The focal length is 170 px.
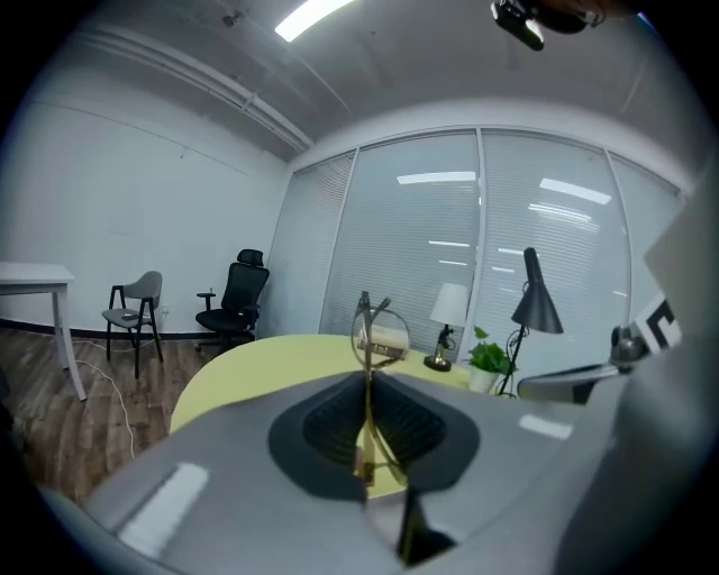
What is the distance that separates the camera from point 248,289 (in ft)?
5.645

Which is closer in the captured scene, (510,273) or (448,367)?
(448,367)

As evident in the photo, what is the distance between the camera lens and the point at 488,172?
2.820 ft

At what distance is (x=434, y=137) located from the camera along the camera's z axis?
1070mm

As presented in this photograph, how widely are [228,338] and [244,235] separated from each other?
126.1 centimetres

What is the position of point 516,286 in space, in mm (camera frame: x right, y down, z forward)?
(858, 8, 757)

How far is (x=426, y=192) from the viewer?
3.537ft

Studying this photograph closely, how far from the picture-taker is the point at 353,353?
0.709 m

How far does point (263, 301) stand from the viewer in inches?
80.55

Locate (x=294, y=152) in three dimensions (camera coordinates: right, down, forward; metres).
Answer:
(-1.061, -2.087, 2.132)

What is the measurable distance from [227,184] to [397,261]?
2.211 metres

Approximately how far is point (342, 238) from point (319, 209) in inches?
20.57

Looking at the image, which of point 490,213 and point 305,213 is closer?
point 490,213

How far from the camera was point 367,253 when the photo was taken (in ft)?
4.165

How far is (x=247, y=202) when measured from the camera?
180.0 centimetres

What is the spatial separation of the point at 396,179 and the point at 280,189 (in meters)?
1.804
